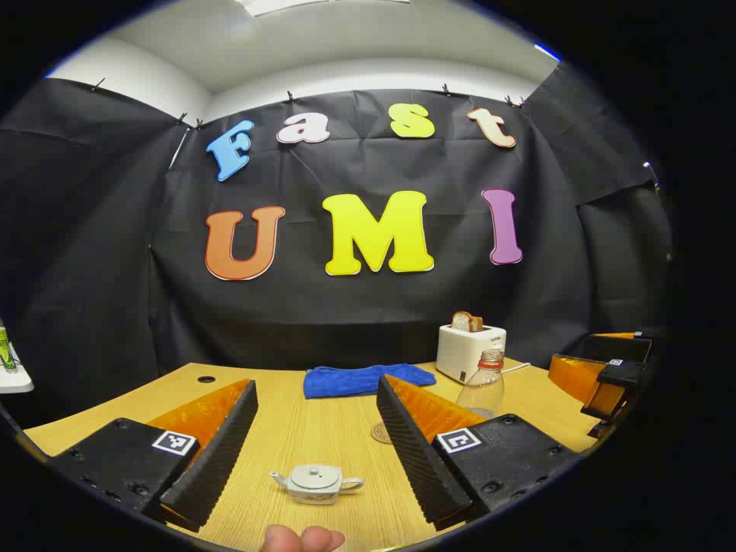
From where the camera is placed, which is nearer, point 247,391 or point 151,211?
point 247,391

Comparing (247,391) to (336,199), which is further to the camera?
(336,199)

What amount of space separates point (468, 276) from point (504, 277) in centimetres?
15.0

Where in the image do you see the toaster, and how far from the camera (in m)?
(470, 351), 0.528 m

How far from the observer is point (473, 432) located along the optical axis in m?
0.070

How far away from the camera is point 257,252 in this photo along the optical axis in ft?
2.410

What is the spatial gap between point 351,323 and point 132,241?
2.749 feet

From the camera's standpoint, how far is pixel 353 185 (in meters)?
0.785

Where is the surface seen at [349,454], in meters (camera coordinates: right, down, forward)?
(-0.011, 0.310, 0.283)

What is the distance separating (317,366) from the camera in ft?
2.249

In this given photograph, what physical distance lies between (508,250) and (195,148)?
1403 mm

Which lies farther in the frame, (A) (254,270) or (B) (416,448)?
(A) (254,270)

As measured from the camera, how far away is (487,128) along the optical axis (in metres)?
0.834

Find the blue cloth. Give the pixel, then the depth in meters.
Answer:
[366, 379], 0.576 meters

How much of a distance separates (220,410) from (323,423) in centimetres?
37.9

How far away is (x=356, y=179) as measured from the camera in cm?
79.2

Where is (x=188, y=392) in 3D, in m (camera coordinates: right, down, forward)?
(-0.409, 0.322, 0.402)

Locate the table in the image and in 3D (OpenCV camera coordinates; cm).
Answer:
(307, 429), at (-9.3, 31.6, 35.2)

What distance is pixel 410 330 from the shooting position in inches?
28.17

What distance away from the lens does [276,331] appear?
0.679 m
